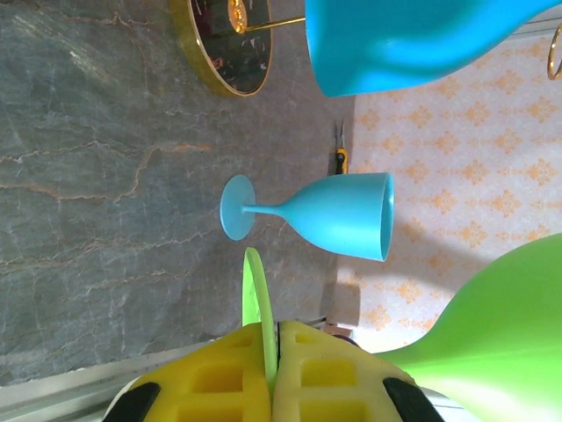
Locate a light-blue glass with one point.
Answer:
[325, 215]

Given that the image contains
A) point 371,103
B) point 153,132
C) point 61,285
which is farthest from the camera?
point 371,103

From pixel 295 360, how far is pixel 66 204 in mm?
201

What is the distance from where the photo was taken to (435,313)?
76.6cm

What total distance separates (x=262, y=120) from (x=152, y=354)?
0.29 metres

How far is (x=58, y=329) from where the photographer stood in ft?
0.70

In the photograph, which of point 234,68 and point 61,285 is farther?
point 234,68

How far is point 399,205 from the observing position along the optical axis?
0.84 m

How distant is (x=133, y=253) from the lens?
265mm

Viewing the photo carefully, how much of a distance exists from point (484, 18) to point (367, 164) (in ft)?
2.43

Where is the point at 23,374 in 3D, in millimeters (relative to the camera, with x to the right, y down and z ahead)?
(-147, 94, 198)

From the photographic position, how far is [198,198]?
33.4 cm

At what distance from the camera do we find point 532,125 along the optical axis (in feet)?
2.48

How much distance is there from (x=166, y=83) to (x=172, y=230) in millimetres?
125

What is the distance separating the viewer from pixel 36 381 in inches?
8.17

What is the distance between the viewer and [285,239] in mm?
529

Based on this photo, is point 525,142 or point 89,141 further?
point 525,142

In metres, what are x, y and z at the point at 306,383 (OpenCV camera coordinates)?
(0.006, 0.035, 0.070)
